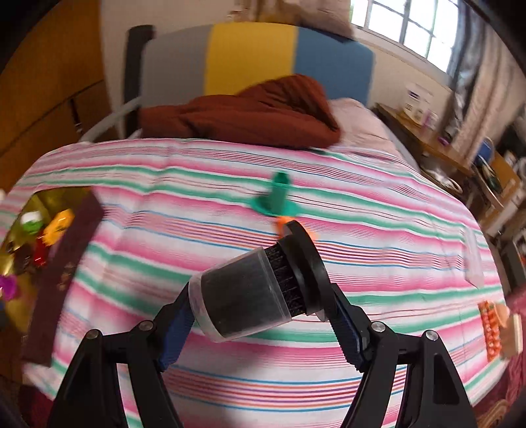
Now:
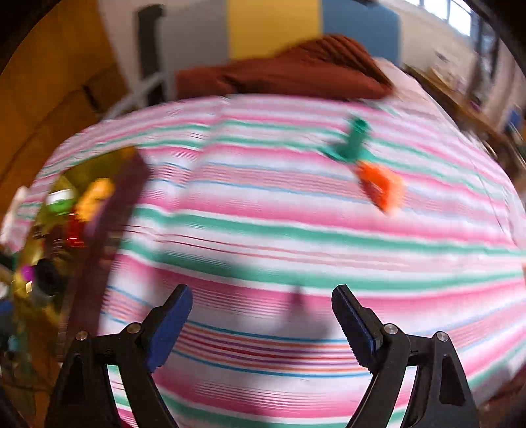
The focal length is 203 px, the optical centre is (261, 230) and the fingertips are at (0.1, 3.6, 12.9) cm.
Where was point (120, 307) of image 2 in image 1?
[72, 326]
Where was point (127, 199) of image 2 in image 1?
[83, 233]
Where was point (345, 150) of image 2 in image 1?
[269, 203]
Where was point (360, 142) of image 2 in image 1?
[285, 195]
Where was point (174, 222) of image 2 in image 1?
[114, 261]
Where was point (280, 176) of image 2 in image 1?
[202, 227]
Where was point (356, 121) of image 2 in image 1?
[280, 176]
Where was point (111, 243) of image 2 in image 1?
[67, 271]
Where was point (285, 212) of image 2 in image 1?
[197, 262]
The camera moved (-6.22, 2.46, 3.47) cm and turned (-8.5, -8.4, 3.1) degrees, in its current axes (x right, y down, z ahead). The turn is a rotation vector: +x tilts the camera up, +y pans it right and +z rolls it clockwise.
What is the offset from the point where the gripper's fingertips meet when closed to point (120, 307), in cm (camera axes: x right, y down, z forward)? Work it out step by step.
In image 1: (72, 326)
Lens distortion: too large to triangulate
Depth ~ 15.6 cm
Right of the camera ~ -14.1 cm
Down from the camera ~ 7.7 cm
From the fingertips = (right, down, depth) - fingertips = (-14.1, 7.7, 15.6) - (0.1, 3.6, 12.9) = (-14.2, 4.1, 2.7) cm
Would the fingertips close on that exact spot? no
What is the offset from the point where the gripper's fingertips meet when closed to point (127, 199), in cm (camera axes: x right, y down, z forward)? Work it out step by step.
In image 1: (83, 233)
Lens distortion: too large to triangulate
Depth ~ 19.2 cm
Right of the camera ~ -15.3 cm
Down from the camera ~ -3.5 cm
From the fingertips = (right, down, depth) - fingertips = (-15.3, -3.5, 19.2) - (0.1, 3.6, 12.9) = (-15.4, -7.1, 6.3) cm
Would the fingertips close on that exact spot? no
